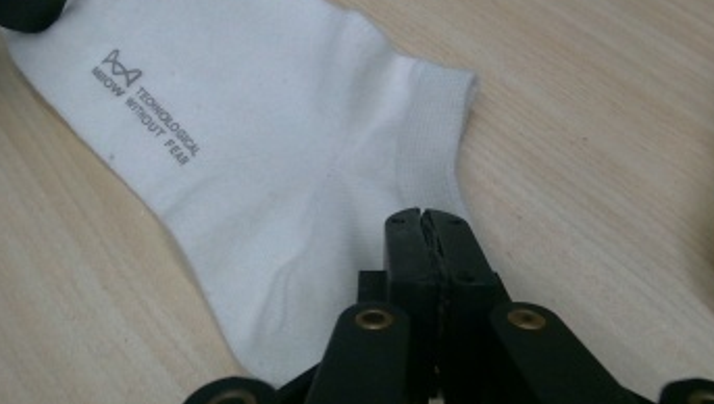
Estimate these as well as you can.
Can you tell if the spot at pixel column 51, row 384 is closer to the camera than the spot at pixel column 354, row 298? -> nope
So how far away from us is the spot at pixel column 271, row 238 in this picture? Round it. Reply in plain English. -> 10 cm, roughly.
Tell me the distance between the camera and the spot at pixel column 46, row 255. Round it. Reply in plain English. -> The depth is 13 cm.
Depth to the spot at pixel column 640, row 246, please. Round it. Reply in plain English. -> That's 11 cm.
